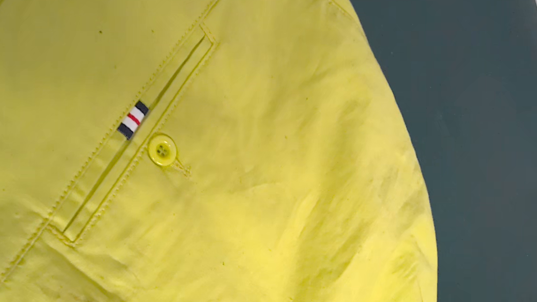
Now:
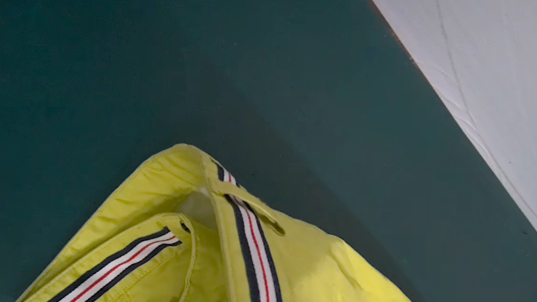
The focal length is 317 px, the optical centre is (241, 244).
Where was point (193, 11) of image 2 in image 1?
out of view
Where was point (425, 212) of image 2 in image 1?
[469, 60]
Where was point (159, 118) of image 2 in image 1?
out of view
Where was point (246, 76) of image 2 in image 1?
out of view
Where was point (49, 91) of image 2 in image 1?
out of view
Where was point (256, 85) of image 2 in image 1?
out of view
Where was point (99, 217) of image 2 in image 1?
out of view
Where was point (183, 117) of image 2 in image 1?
out of view
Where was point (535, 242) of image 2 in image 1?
out of view
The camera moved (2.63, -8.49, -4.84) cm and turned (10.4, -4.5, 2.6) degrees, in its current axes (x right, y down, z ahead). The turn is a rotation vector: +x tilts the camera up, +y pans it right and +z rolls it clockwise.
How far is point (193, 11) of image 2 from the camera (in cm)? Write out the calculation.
Match in image 1: out of view, so can't triangulate
Depth by eye ≈ 26.9 cm
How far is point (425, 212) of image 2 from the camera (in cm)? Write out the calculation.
Match in image 1: (469, 60)
Lens distortion: small, but non-square pixels can throw off triangulation
Depth by eye ≈ 35.7 cm
